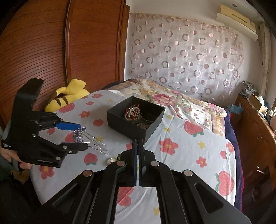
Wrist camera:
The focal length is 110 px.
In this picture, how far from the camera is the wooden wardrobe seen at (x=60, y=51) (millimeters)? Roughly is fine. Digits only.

572

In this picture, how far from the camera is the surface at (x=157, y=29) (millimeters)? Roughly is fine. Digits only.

1492

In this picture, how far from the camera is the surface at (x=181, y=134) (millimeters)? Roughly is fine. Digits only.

313

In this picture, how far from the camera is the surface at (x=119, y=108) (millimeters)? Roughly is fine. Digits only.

331

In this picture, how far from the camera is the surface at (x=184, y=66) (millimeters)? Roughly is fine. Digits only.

1663

